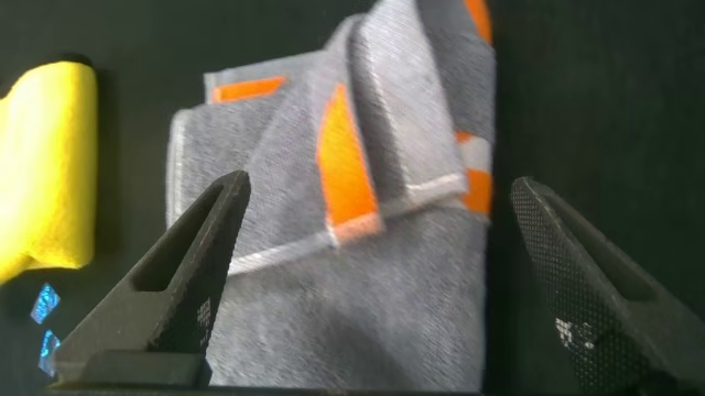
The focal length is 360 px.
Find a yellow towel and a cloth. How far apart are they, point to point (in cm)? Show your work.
Yellow towel: at (50, 102), depth ≈ 23.9 cm
Cloth: at (354, 127), depth ≈ 13.1 cm
Offset across the image ≈ 20.8 cm
Depth offset = 23.9 − 13.1 = 10.8 cm
Total distance = √(offset across the image² + depth offset²) = √(20.8² + 10.8²) = 23.4 cm
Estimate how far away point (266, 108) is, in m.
0.17
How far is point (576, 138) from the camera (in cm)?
15.9
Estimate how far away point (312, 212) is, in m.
0.15
